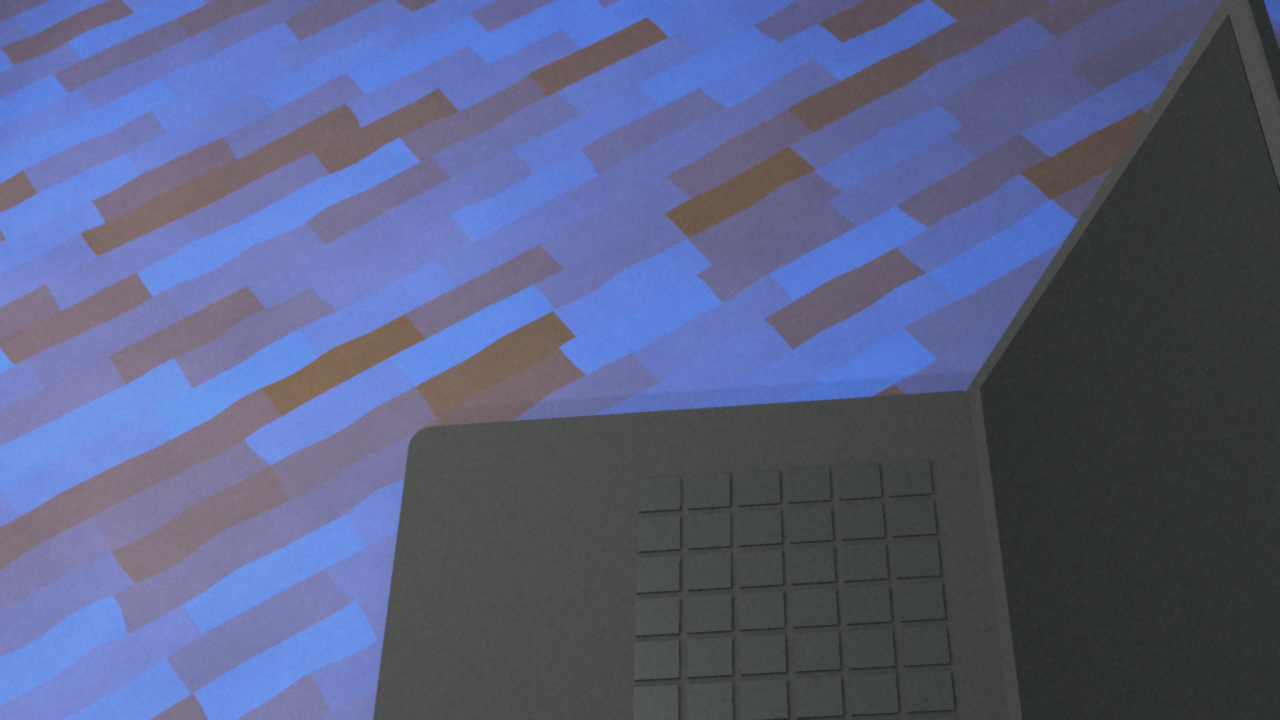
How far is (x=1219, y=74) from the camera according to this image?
2.085 feet

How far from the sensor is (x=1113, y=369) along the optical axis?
0.662 meters

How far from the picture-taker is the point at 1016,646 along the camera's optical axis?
687 millimetres

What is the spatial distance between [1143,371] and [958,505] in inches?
4.87

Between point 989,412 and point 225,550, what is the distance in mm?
303

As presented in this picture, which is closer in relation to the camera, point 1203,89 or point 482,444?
point 1203,89

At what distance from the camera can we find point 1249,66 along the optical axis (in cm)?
61.8

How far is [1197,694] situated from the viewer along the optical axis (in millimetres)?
564

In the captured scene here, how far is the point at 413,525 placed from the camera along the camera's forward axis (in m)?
0.771

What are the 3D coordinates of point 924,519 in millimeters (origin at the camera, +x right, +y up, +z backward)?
(105, -59, -741)

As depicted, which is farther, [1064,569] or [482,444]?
[482,444]

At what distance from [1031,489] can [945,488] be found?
0.173 feet

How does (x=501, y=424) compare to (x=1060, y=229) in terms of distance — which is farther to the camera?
(x=1060, y=229)

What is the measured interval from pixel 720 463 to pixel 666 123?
0.722 ft

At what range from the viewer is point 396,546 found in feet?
2.517

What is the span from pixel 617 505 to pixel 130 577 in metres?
0.195

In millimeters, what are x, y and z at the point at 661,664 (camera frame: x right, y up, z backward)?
(8, -108, -712)

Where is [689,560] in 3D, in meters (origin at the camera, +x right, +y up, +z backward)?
(0.018, -0.074, -0.742)

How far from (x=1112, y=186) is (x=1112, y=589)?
0.150 m

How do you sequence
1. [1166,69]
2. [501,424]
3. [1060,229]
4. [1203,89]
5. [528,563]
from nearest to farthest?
[1203,89]
[528,563]
[501,424]
[1060,229]
[1166,69]

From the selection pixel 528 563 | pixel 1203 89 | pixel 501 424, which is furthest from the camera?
pixel 501 424

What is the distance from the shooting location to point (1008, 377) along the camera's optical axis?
746 millimetres

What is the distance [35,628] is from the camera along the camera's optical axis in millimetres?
776
